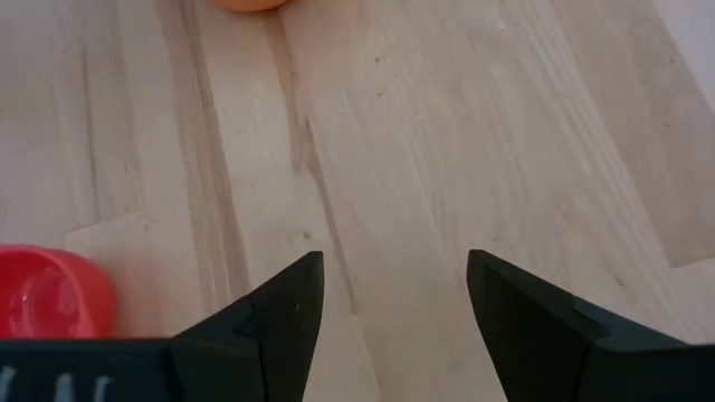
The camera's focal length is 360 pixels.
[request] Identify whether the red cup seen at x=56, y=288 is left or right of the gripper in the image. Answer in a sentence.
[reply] The red cup seen at x=56, y=288 is positioned to the gripper's left.
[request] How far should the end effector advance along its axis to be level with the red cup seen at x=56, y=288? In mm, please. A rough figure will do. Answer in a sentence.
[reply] Along the tool axis, the red cup seen at x=56, y=288 sits beyond the tool tip by 49 mm.
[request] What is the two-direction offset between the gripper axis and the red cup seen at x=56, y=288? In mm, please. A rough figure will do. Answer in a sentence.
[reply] Aligning the claw with the red cup seen at x=56, y=288 in the tool frame takes 155 mm left and 42 mm down.
